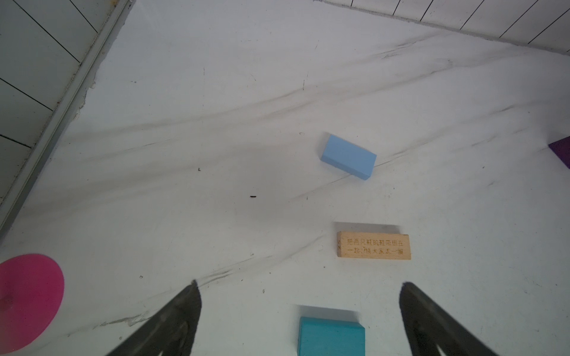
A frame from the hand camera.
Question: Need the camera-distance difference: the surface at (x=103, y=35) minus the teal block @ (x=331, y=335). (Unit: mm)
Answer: 93 mm

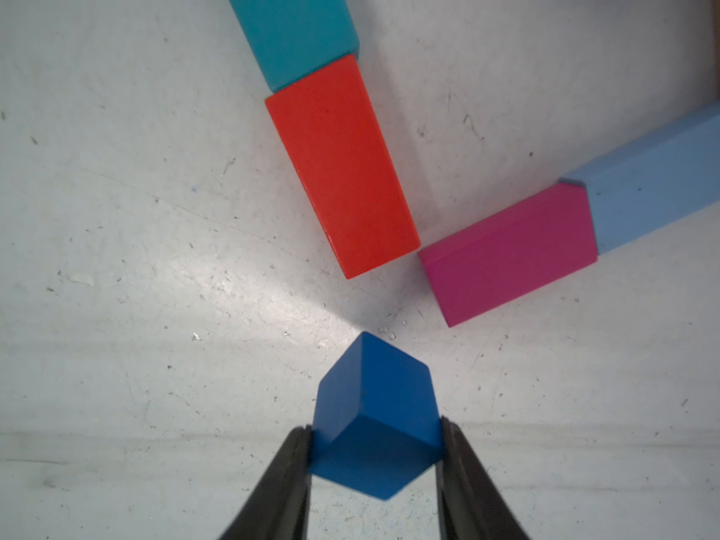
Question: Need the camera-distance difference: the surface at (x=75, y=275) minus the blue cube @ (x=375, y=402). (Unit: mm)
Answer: 45 mm

